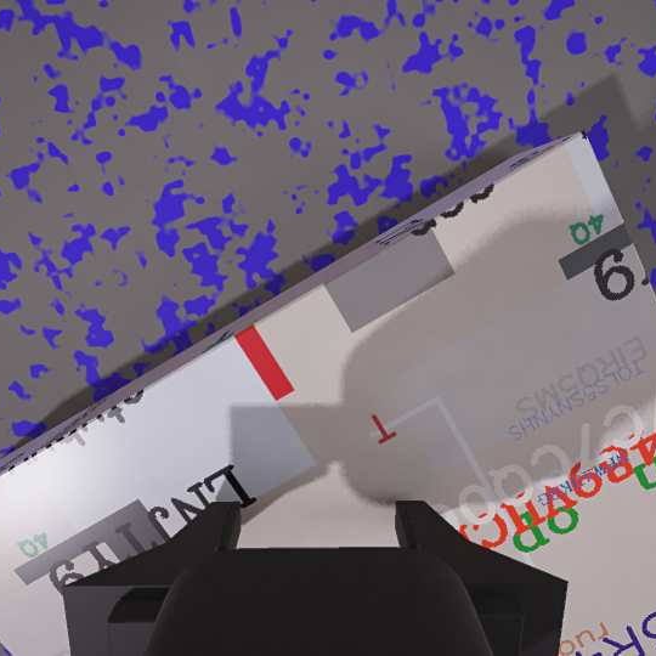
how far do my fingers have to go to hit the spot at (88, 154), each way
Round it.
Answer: Left by 3 inches, up by 5 inches, forward by 2 inches
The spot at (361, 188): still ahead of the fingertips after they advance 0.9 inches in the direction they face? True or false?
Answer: True
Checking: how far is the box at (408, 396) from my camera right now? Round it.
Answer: 6 inches
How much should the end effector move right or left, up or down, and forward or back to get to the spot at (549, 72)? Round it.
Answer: Right by 3 inches, up by 6 inches, forward by 2 inches
